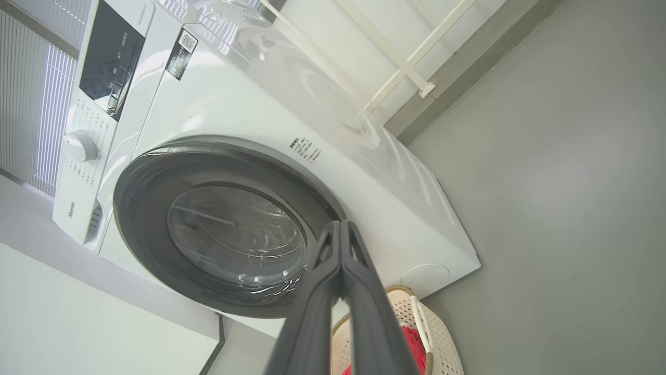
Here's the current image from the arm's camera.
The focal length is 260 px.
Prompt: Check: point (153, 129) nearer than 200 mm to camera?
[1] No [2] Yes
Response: [1]

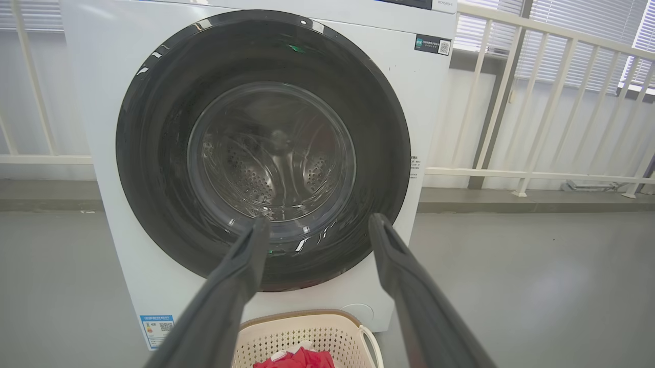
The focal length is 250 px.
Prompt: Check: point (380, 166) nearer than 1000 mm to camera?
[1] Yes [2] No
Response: [1]

